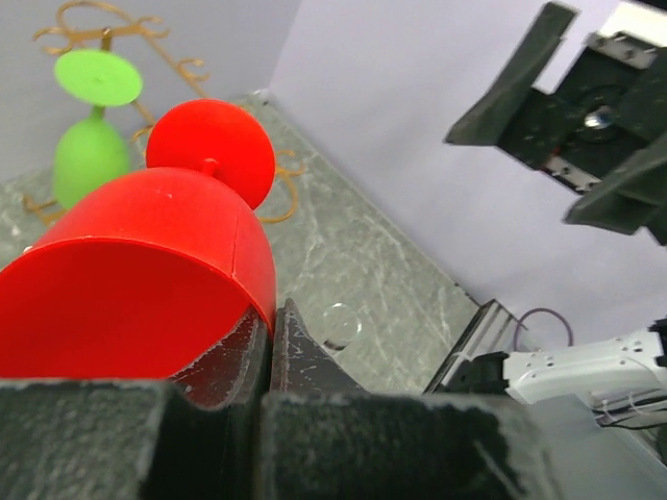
Say whether point column 558, row 21 sits closer to the lens than point column 164, row 44 does. Format: JSON Answer: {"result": true}
What distance separates point column 553, row 131 from point column 49, row 322? In centimetres, please. Format: JSON Answer: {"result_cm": 33.7}
How far off is point column 28, row 227 from point column 126, row 257? In centimetres, please. Format: JSON Answer: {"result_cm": 62.3}
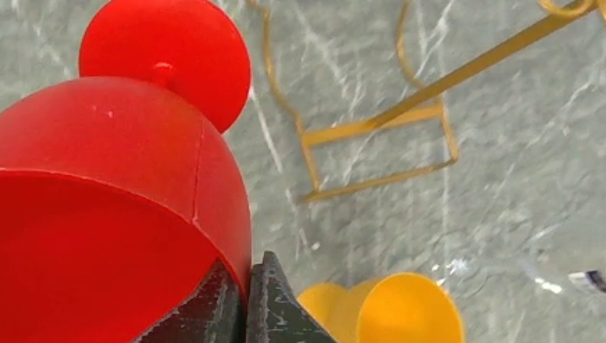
Say whether point column 563, row 322 sits closer to the lens than point column 171, row 199 does. Format: JSON Answer: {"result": false}
What distance separates point column 563, row 322 from point column 417, row 239? In centimetres, please. Format: JSON Answer: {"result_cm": 19.2}
How far off is point column 527, row 310 from point column 413, row 221? In centimetres, please. Format: JSON Answer: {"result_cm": 15.8}
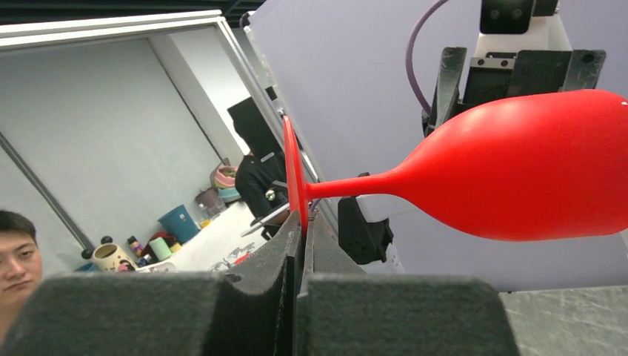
Say whether point column 598, row 328 sits closer to the lens than point column 90, row 81 does. Format: JSON Answer: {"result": true}
What distance separates point column 62, row 162 from point column 598, row 328? In centimetres, please. Format: JSON Answer: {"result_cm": 315.5}
How far off is point column 273, row 42 from point column 90, row 81? In centimetres, please. Format: JSON Answer: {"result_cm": 269.3}
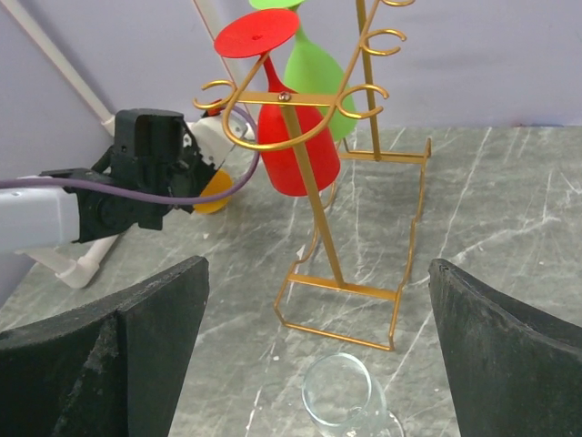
Say whether point column 125, row 221 sits closer to the lens than point column 361, row 125 does. Format: JSON Answer: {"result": true}
What distance separates point column 26, row 111 from point column 95, row 58? In centimetres, please. Format: JSON Answer: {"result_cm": 16.3}
How far off is point column 361, row 125 from point column 342, row 65? In centimetres, please. Format: JSON Answer: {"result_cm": 12.6}
